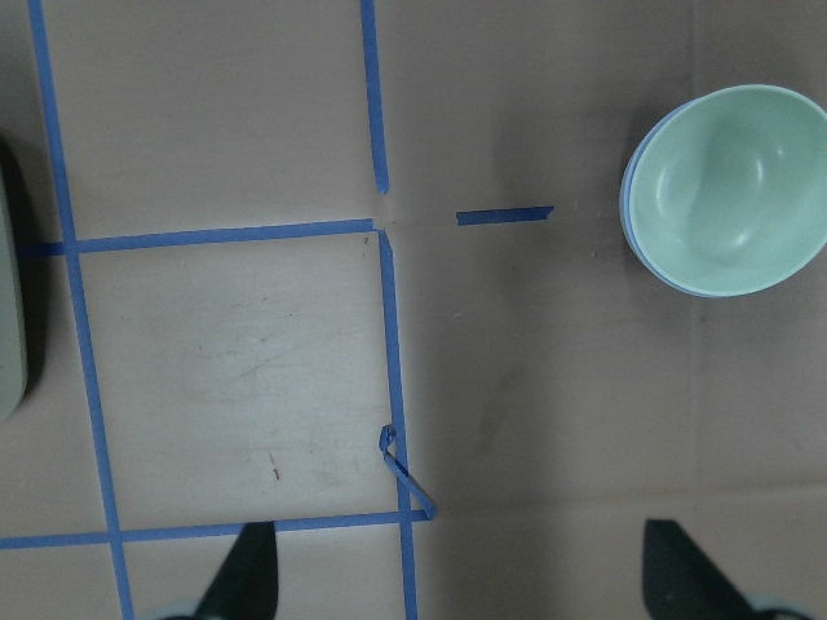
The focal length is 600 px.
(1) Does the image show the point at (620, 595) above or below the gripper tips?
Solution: Below
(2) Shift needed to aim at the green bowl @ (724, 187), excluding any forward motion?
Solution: Right by 213 millimetres, then up by 119 millimetres
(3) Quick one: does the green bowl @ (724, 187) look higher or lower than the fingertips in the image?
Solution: Higher
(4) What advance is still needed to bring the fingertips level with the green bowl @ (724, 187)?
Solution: About 292 millimetres
